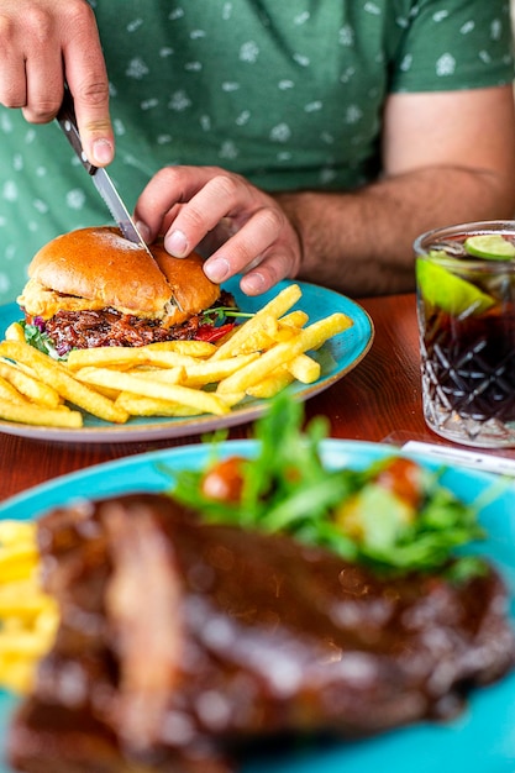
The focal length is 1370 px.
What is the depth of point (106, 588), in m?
0.48
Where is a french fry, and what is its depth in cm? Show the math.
Pixel: (154, 389)
Opposite edges: (78, 371), (227, 409)
Span in the image = √((227 − 78)² + (409 − 371)²) = 154 px
Actual span ≈ 8.1 cm
Depth = focal length × actual span / span in the image = 1370 × 8.1 / 154 = 72.1 cm
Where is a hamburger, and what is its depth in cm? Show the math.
Pixel: (116, 295)
Opposite edges: (22, 290), (232, 300)
Span in the image = √((232 − 22)² + (300 − 290)²) = 210 px
Actual span ≈ 13.4 cm
Depth = focal length × actual span / span in the image = 1370 × 13.4 / 210 = 87.4 cm
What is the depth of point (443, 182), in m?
1.18
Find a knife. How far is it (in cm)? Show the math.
Pixel: (98, 173)
Opposite edges: (64, 87), (150, 254)
Span in the image = √((150 − 64)² + (254 − 87)²) = 188 px
Actual span ≈ 12.1 cm
Depth = focal length × actual span / span in the image = 1370 × 12.1 / 188 = 88.2 cm
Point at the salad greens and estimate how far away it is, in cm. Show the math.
Pixel: (340, 500)
Opposite edges: (179, 473), (483, 537)
Span in the image = √((483 − 179)² + (537 − 473)²) = 311 px
Actual span ≈ 11.9 cm
Depth = focal length × actual span / span in the image = 1370 × 11.9 / 311 = 52.4 cm
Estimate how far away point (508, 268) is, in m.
0.65
